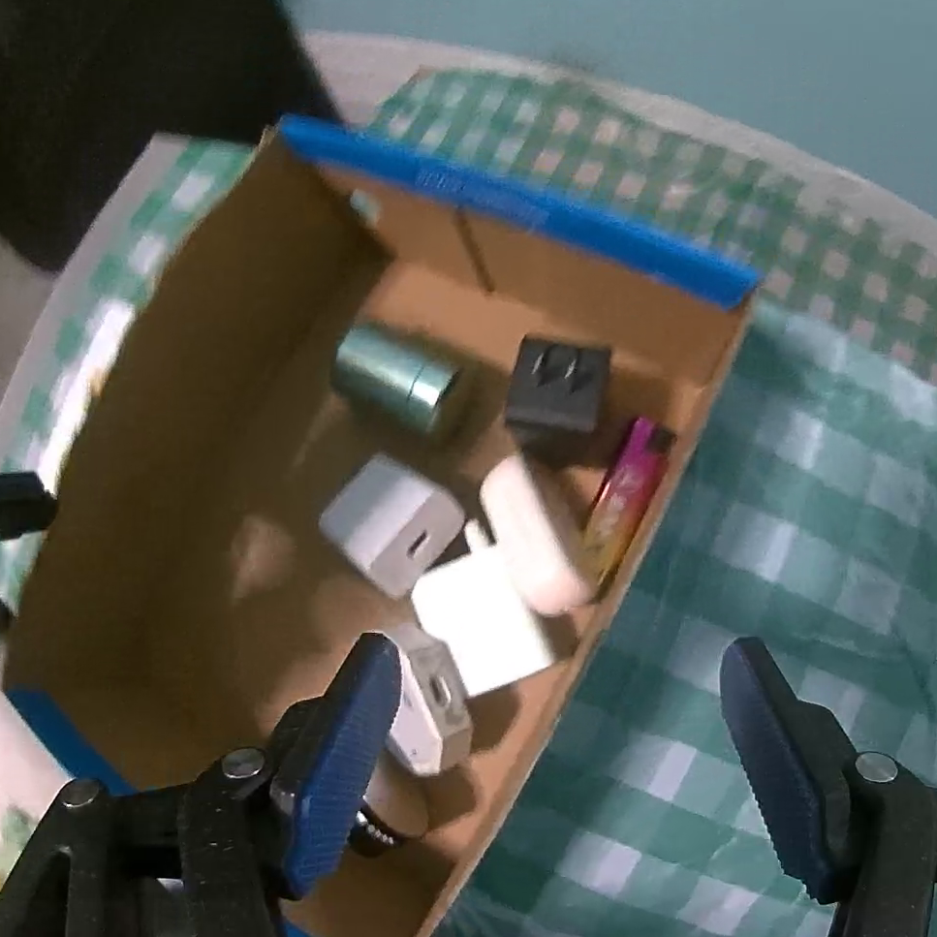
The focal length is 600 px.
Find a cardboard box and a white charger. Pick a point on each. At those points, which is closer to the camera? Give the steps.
Cardboard box: pixel (188, 602), depth ≈ 29.4 cm
White charger: pixel (392, 522), depth ≈ 24.5 cm
Compare the depths: 24.5 < 29.4
Closer: white charger
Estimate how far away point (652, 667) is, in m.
0.274
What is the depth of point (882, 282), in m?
0.640
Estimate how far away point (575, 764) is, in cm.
26.8
